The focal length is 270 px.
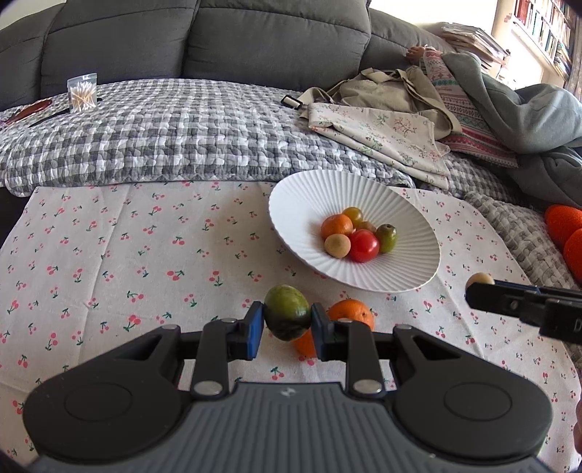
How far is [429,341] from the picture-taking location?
8.0cm

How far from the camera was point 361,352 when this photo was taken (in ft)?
0.26

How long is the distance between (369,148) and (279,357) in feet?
1.27

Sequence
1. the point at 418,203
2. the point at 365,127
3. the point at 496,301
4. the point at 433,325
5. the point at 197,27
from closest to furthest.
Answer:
the point at 496,301 < the point at 433,325 < the point at 418,203 < the point at 365,127 < the point at 197,27

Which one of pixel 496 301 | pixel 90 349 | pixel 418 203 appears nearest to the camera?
pixel 496 301

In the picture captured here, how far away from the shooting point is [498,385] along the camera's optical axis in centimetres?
4.7

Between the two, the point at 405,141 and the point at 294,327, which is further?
the point at 405,141

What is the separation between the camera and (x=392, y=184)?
431mm

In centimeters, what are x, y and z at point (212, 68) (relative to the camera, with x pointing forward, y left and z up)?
(67.9, 23.0, 53.6)

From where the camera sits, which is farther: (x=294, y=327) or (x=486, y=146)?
(x=486, y=146)

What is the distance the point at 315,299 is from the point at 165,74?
0.81 meters

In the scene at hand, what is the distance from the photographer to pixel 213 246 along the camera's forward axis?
0.29 m

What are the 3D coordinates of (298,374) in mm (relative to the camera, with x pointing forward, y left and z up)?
(204, -9, -106)

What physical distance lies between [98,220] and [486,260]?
0.57 meters

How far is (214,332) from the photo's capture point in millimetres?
94

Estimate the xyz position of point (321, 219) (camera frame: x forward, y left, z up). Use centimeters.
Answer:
(34.2, -4.2, 3.2)

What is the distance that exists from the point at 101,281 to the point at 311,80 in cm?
78.5

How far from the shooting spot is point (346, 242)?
285 mm

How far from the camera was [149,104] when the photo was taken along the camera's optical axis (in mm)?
420

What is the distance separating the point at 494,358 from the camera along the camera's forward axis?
0.23 meters

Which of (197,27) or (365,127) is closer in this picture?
(365,127)

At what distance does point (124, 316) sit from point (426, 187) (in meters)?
0.52

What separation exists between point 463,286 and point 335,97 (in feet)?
2.05
